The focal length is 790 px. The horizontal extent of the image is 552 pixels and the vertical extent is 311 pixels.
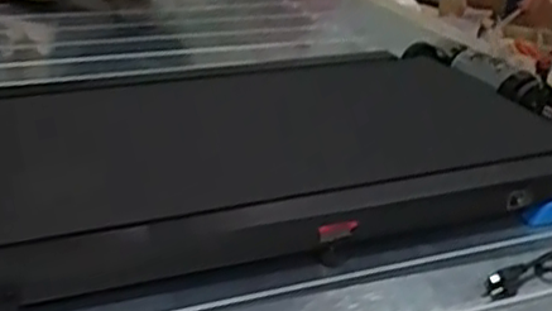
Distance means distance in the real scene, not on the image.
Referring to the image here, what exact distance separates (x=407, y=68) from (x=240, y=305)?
78.6 centimetres

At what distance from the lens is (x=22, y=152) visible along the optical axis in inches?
47.18

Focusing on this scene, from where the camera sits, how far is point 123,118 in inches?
49.93

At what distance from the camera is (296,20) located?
2072 millimetres

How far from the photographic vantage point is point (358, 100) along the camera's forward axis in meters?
1.508

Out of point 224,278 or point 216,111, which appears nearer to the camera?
point 224,278

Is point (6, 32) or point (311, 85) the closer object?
point (311, 85)

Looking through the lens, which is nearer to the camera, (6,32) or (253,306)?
(253,306)

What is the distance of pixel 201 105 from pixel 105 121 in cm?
17.9

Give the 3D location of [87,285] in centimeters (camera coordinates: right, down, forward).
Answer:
(-19.6, 13.5, 81.5)

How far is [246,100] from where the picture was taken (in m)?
1.388

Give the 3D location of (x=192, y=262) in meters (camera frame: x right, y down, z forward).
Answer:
(-0.092, 0.117, 0.865)

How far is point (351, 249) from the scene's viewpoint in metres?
0.942

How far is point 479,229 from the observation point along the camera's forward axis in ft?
3.445

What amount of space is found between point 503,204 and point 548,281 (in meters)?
0.126

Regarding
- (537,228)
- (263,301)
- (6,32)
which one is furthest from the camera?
(6,32)

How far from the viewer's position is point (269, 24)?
2.043 metres

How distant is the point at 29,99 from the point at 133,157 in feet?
0.756

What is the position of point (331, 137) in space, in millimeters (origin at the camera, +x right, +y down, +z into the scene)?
(108, -36, 1552)

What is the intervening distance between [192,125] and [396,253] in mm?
515

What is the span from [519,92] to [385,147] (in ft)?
1.005

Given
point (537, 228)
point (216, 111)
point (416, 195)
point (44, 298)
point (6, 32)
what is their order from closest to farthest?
point (44, 298)
point (416, 195)
point (537, 228)
point (216, 111)
point (6, 32)

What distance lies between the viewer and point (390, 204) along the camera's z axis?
38.20 inches
